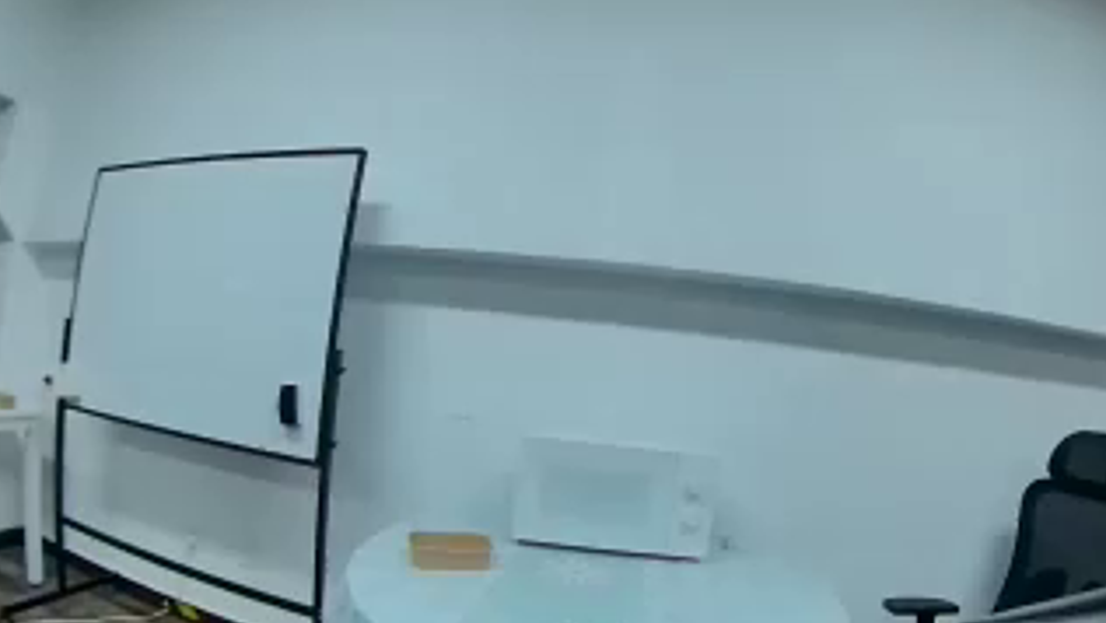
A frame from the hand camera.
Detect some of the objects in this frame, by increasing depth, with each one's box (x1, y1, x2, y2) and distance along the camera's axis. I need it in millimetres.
white microwave: [514, 438, 714, 560], 1156 mm
whiteboard: [66, 150, 364, 466], 1435 mm

